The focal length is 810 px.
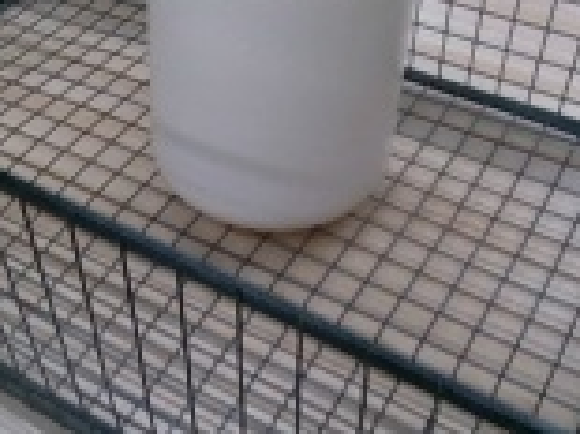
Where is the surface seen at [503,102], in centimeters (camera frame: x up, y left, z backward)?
(4.5, -8.4, -33.6)

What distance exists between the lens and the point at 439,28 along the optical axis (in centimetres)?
37.8

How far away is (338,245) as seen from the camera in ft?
0.93

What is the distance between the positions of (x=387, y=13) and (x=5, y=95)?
0.19 m

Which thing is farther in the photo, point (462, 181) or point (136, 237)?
point (462, 181)

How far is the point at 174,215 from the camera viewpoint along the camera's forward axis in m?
0.29

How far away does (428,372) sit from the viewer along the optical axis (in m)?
0.13

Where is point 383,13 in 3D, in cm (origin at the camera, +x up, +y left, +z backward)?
(5.6, -2.5, -23.4)

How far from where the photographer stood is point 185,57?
239 millimetres

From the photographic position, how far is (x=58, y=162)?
12.49 inches

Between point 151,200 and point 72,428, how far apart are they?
0.10 meters

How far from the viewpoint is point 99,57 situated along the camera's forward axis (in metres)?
0.37

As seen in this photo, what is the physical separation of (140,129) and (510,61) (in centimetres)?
16.1

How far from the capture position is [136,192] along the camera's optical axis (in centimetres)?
30.3

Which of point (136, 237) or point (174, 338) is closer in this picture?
point (136, 237)

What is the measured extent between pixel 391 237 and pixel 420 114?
0.07 metres

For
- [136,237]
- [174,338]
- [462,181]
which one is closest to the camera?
[136,237]

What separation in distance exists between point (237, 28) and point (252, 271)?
0.280ft

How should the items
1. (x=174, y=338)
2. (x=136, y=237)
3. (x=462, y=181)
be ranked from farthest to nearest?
1. (x=462, y=181)
2. (x=174, y=338)
3. (x=136, y=237)

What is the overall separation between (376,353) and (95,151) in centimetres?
21.6

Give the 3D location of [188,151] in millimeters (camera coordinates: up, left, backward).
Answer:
(20, 32, -260)

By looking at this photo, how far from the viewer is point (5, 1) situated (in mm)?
403
